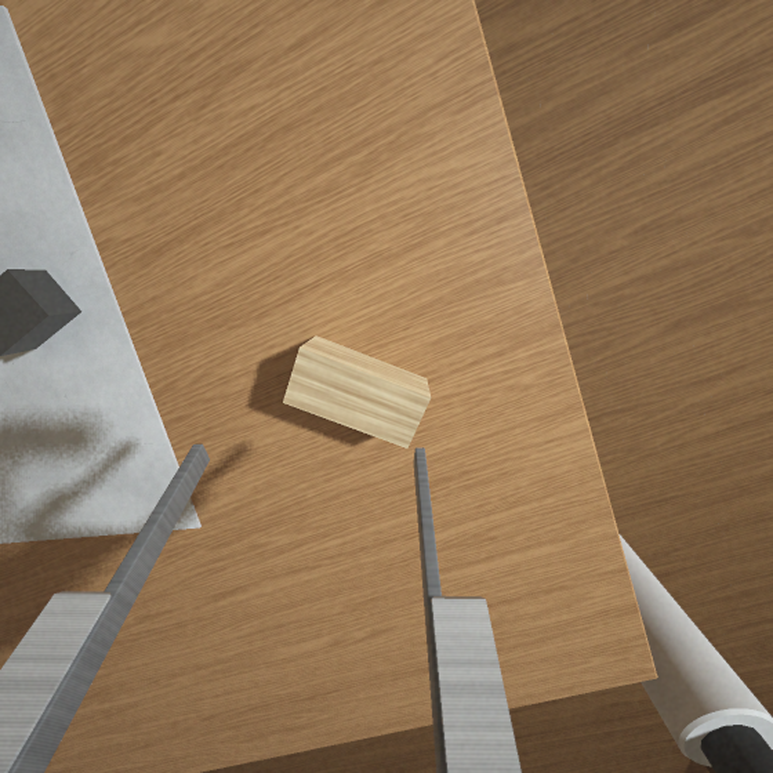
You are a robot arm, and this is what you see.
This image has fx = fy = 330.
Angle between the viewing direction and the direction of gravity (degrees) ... 19
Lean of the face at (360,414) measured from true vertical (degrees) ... 90
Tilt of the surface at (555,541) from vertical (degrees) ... 90
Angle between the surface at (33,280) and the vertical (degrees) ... 0
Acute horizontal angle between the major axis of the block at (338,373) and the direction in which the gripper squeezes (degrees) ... 20
